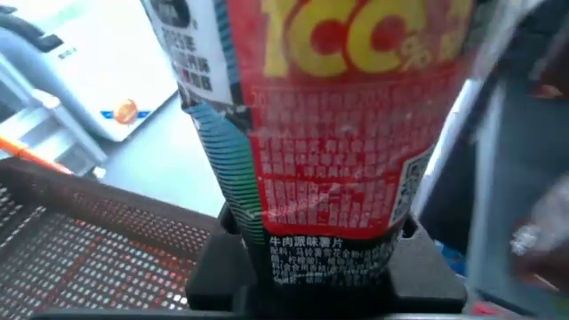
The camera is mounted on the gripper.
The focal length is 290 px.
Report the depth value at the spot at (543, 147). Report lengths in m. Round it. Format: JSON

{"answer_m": 0.28}

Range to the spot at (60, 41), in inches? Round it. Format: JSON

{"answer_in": 43}

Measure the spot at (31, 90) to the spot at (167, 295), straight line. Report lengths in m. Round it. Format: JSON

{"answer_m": 1.20}

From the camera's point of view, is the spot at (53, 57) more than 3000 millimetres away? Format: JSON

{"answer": false}

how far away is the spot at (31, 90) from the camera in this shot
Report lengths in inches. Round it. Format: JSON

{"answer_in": 44}

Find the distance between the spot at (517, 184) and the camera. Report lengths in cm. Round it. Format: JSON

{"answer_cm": 25}

